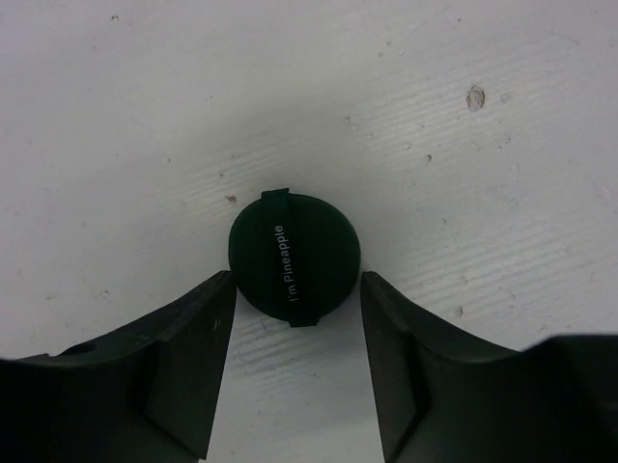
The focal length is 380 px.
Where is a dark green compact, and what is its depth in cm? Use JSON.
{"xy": [294, 248], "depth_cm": 13.9}
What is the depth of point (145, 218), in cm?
15.2
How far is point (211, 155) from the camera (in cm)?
14.4
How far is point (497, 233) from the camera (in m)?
0.144
